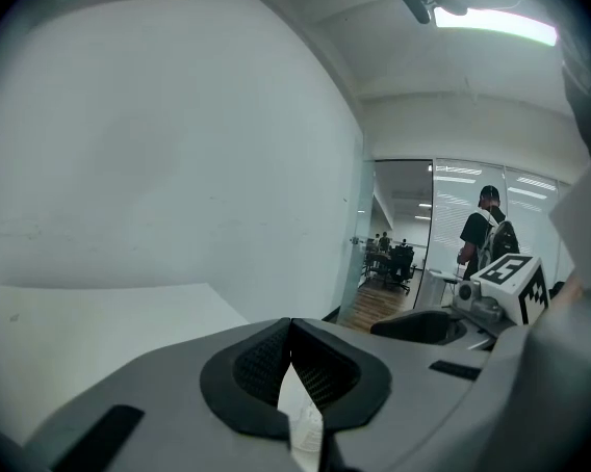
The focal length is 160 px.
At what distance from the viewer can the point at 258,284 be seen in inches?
31.13

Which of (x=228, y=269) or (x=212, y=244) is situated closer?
(x=212, y=244)

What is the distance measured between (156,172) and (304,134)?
870mm

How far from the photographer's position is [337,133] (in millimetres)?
1293

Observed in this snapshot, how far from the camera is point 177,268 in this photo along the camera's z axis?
0.468 metres

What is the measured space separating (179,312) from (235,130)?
0.692 m

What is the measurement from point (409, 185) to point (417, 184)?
0.453 feet

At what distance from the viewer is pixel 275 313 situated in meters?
0.929

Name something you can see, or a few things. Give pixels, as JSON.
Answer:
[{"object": "person", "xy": [487, 235]}]

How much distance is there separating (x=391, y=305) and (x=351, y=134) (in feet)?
8.937

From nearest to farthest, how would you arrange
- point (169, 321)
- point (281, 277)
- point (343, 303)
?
1. point (169, 321)
2. point (281, 277)
3. point (343, 303)

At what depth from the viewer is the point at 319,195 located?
1.164 m

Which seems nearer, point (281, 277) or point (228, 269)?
point (228, 269)

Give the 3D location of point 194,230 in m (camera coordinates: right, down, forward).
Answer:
(-0.367, -0.023, 0.508)

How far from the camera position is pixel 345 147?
1470mm

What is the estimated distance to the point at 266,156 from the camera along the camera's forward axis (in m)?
0.725

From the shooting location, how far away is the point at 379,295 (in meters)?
2.777

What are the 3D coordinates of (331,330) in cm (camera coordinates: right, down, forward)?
(2.1, 5.4, 8.1)
